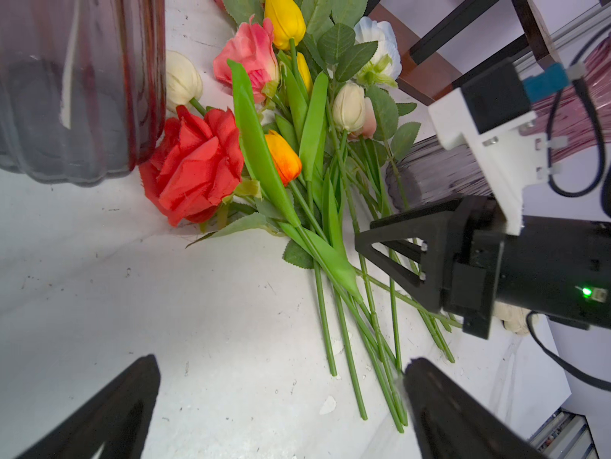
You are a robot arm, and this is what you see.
Q: Is the robot's tool lined up with the green stem at (338,300), allowing 5 centimetres of error?
A. Yes
B. No
A: B. No
Q: Distance of the green stem at (338,300) from the lens?
A. 47.5 centimetres
B. 24.6 centimetres
A: B. 24.6 centimetres
Q: How far ahead along the tool axis is the yellow tulip at (287,23) from the TCP?
A. 5.6 centimetres
B. 11.4 centimetres
C. 47.0 centimetres
D. 23.2 centimetres
A: D. 23.2 centimetres
